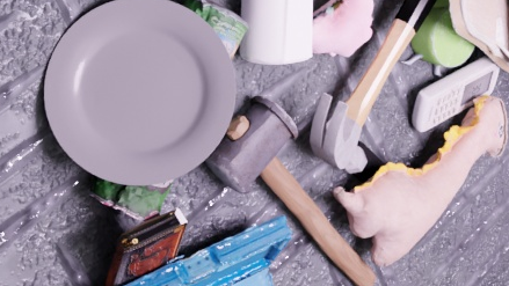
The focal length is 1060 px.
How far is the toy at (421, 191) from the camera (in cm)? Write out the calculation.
Edge pixels: (350, 229), (507, 129)
Actual size ≈ 22.6 cm
Size in the image = √((507 − 350)² + (229 − 129)²) = 186 px
Depth = focal length × actual size ÷ size in the image = 1060 × 22.6 ÷ 186 = 128.8 cm
